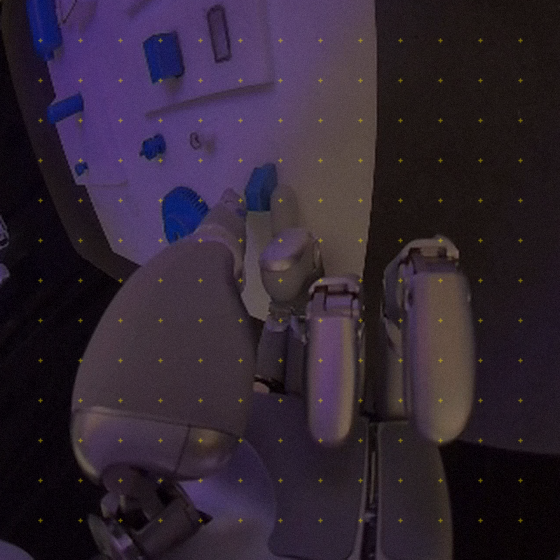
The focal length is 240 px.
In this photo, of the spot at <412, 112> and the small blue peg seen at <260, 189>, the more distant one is the small blue peg seen at <260, 189>.
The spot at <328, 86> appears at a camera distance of 10.3 cm.
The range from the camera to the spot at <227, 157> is 15.2 cm.
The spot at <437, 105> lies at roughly 8.9 cm from the camera.
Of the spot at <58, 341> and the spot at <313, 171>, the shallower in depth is the spot at <313, 171>.
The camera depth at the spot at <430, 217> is 12.0 cm.
